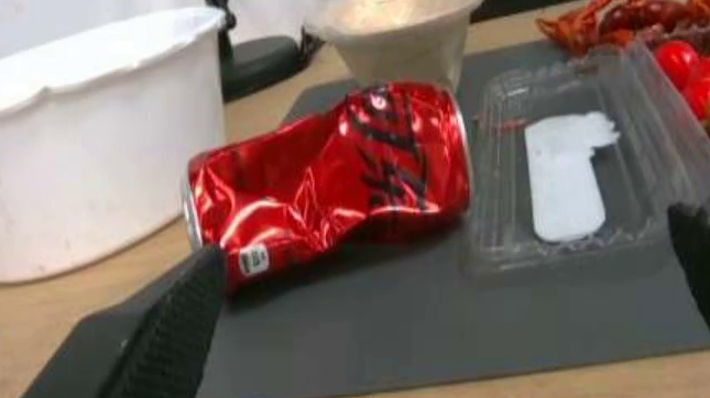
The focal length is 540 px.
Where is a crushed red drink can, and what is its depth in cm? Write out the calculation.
Pixel: (332, 175)
Edges: (189, 223), (464, 136)
Apparent size = sqrt((464 - 189)^2 + (223 - 136)^2) = 288 px
True size: about 13.3 cm
Depth = focal length * true size / apparent size = 540 * 13.3 / 288 = 24.9 cm
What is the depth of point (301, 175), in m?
0.269
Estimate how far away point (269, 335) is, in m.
0.244
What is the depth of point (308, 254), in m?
0.263
